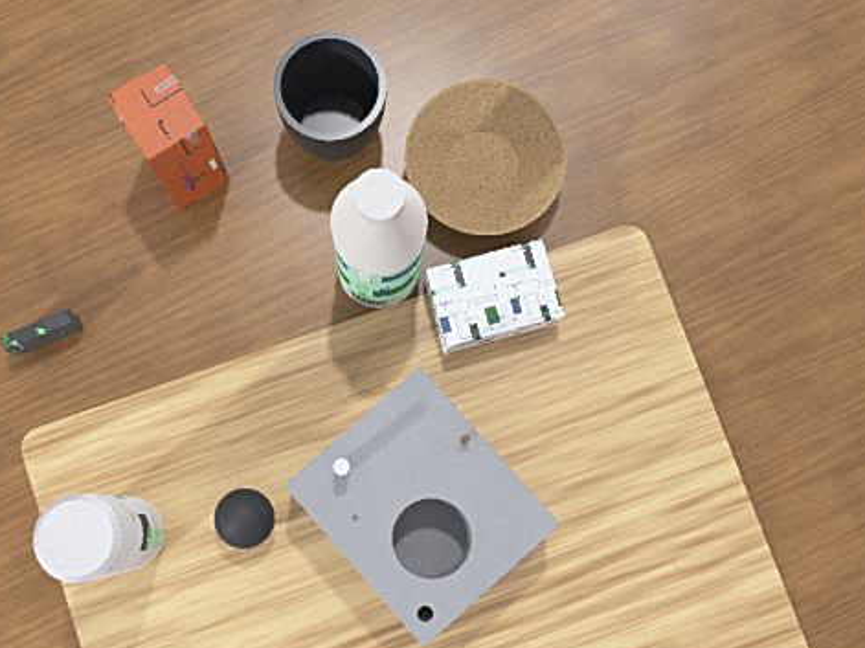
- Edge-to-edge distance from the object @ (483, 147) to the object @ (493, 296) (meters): 0.012 m
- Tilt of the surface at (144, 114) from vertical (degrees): 90°
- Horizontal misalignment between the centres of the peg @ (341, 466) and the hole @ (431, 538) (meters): 0.075 m
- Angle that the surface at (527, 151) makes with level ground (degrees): 39°
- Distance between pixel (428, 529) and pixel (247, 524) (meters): 0.126 m
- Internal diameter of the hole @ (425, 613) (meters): 0.011 m
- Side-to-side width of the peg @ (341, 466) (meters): 0.010 m
